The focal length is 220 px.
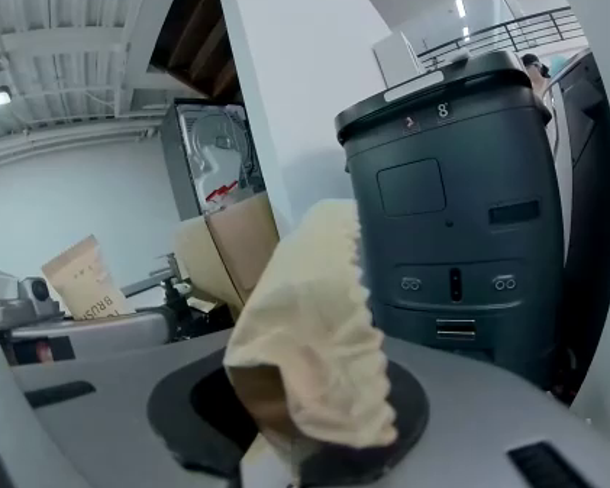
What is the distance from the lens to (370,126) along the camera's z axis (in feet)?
1.630

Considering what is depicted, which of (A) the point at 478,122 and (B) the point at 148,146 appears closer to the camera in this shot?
(A) the point at 478,122

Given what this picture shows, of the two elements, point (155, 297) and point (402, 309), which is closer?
point (402, 309)

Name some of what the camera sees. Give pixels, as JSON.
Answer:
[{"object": "crumpled kraft paper scrap", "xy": [315, 333]}]

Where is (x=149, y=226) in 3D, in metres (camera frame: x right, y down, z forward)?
(-2.037, -0.177, 2.489)

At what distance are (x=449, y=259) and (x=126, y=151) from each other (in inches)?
137.03

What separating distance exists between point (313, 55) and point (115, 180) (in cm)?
285.8

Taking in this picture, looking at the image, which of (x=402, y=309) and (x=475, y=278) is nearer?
(x=475, y=278)

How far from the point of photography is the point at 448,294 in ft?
1.651

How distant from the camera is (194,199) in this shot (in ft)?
4.211

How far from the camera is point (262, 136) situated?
63.3 cm

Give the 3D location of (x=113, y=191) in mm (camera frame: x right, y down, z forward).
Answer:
(-2432, -588, 2153)

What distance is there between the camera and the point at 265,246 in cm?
72.1

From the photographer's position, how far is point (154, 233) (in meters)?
2.527

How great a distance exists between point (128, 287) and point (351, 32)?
7.591 feet

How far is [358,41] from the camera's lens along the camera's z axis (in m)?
1.155

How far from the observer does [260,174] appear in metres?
1.586

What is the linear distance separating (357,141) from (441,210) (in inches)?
10.99
